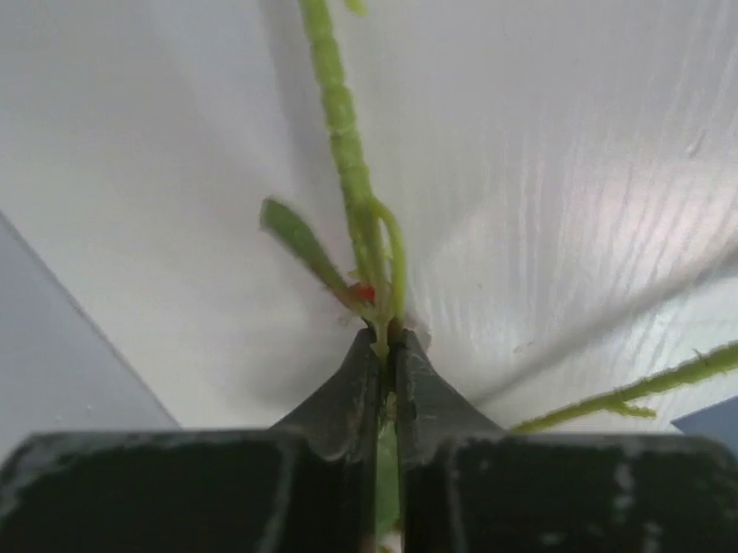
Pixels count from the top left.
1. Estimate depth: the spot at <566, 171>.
115 millimeters
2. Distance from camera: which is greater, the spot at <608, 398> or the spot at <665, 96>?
The spot at <608, 398>
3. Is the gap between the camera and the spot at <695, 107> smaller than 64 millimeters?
No
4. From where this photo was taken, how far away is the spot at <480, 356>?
172 millimeters
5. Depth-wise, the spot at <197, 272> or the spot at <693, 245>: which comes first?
The spot at <693, 245>
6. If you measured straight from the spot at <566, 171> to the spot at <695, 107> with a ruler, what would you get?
28 millimeters
